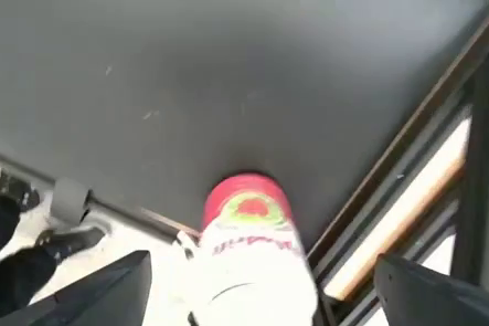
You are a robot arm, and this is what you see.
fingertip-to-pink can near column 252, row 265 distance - 64 mm.
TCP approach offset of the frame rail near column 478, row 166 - 84 mm.
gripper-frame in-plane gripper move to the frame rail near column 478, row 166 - Right: 118 mm, then up: 8 mm.
